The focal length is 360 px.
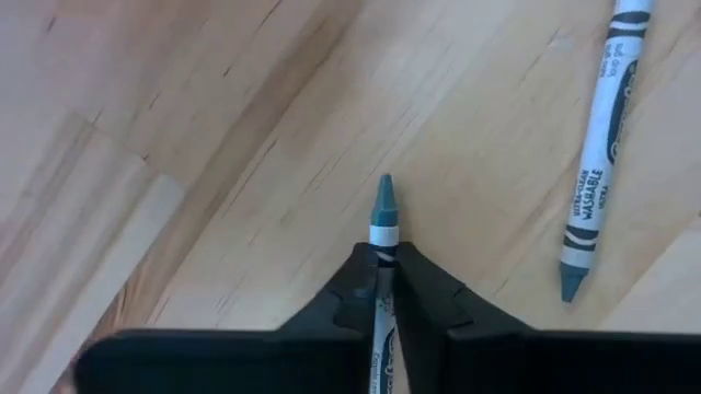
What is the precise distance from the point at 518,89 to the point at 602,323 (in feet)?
0.25

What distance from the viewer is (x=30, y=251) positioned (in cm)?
10.2

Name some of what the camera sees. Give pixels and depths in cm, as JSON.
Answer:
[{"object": "grey crayon", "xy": [382, 223], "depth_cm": 9.7}]

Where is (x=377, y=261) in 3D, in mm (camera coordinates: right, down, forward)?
(6, 16, 92)

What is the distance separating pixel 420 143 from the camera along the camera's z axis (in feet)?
0.32

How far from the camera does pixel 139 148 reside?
9.7 centimetres

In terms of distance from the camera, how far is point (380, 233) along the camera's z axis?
0.318 ft

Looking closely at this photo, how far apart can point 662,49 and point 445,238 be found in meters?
0.08

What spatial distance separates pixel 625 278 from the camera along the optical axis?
0.348 feet

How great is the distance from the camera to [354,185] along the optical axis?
0.328ft

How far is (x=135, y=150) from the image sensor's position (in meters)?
0.10

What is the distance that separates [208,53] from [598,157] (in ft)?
0.36

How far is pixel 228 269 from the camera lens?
4.08 inches

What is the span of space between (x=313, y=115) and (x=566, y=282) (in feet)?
0.29

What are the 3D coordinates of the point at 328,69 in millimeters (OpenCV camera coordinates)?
(-7, -35, 94)
